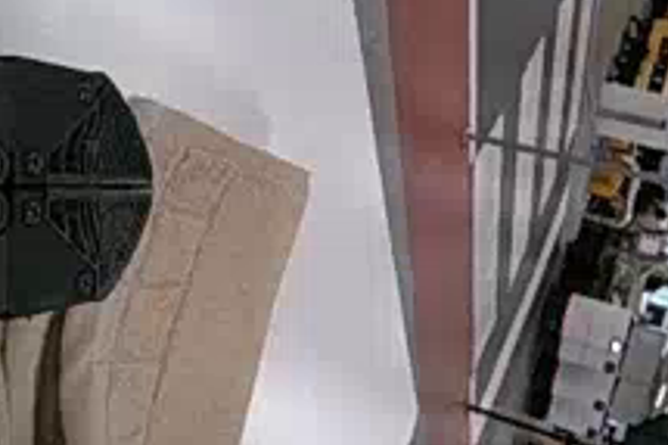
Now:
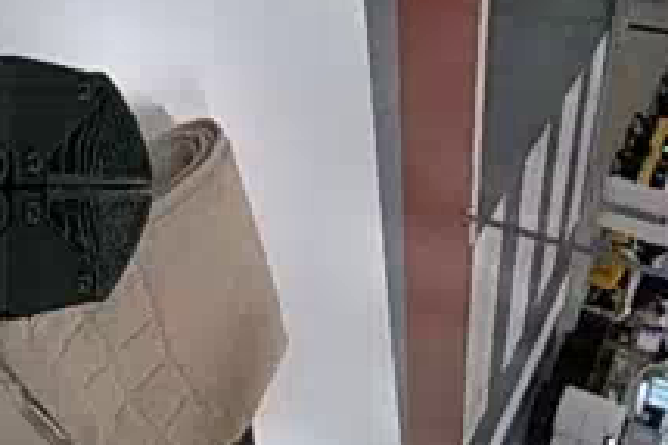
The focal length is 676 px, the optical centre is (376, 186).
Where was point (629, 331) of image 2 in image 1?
[630, 236]
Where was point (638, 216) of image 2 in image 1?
[637, 122]
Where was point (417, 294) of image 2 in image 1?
[420, 219]
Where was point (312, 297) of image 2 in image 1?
[303, 276]
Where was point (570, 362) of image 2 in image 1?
[574, 270]
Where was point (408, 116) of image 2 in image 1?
[399, 36]
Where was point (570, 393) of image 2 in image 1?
[575, 301]
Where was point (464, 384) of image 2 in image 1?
[471, 302]
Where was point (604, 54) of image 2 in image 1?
out of view
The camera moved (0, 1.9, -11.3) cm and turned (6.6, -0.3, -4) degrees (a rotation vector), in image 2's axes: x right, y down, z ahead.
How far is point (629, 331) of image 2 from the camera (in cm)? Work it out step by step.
Same point in image 1: (630, 236)
Lens distortion: small
Without the rotation = (630, 236) rotated by (-6.6, 0.3, 4) degrees = (631, 334)
Disparity in y = 334 - 331 = 3 px, too small to triangulate
Depth by eye ~ 1014.2 cm
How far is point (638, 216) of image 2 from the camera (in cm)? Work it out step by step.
Same point in image 1: (637, 122)
Lens distortion: small
Without the rotation = (637, 122) rotated by (-6.6, 0.3, 4) degrees = (641, 218)
Disparity in x = 641 - 638 = 3 px, too small to triangulate
Depth by eye ~ 773.8 cm
